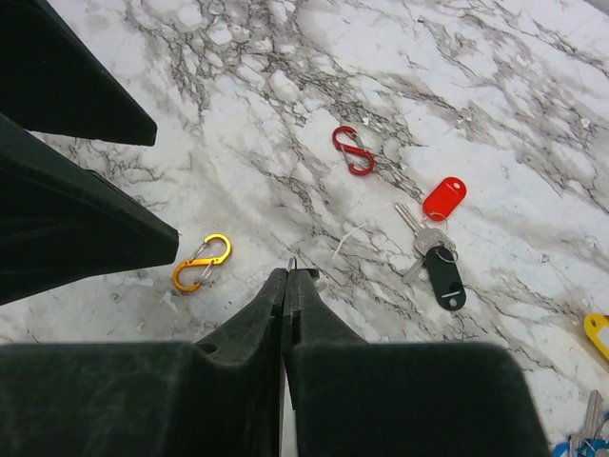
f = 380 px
What's the red tag at (439, 205)'s width?
A) 2.1 centimeters B) 4.2 centimeters
Answer: A
Wider than 1 centimeter? I mean the black tag at (444, 278).
A) No B) Yes
Answer: B
How long would the orange S-shaped metal clip at (191, 262) be if I held it up to a ruler?
A) 2.8 centimeters B) 1.5 centimeters C) 5.1 centimeters
Answer: C
Along whichever side is longest, how long is the black tag at (444, 278)?
A) 2.4 centimeters B) 4.7 centimeters
Answer: B
